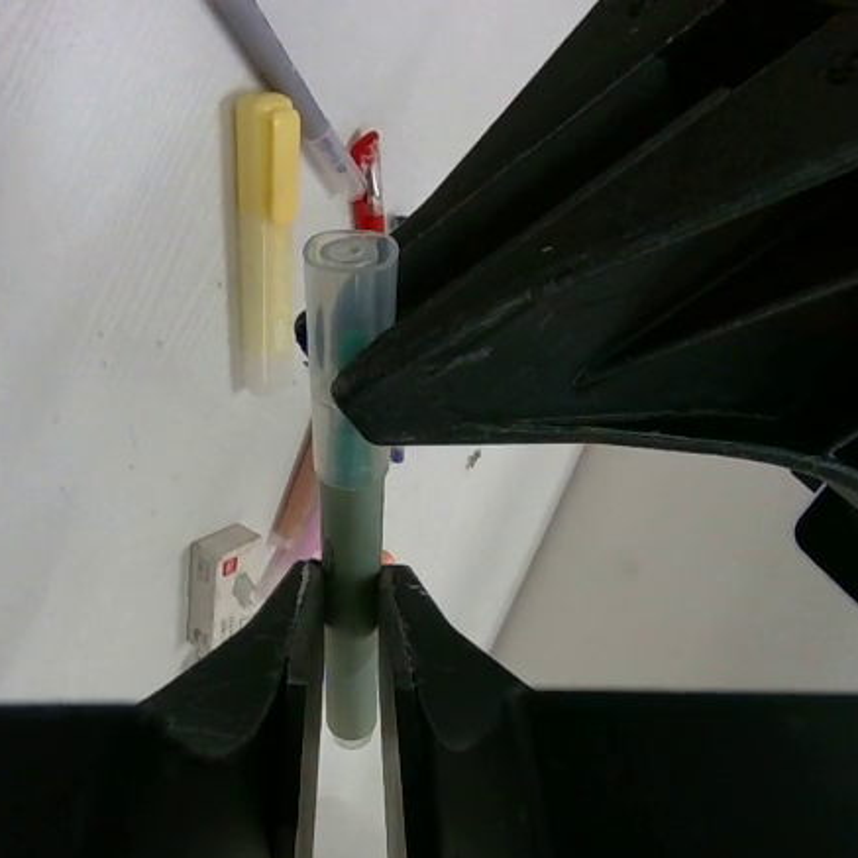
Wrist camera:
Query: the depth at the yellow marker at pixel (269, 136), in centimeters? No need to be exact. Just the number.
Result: 28
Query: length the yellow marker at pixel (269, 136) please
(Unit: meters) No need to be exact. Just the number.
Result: 0.12
